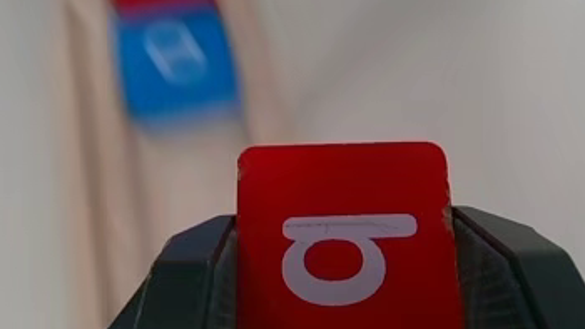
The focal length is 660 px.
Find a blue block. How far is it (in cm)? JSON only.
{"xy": [174, 50], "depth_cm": 20.9}
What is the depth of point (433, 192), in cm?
10.0
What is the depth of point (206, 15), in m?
0.213
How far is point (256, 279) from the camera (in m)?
0.095
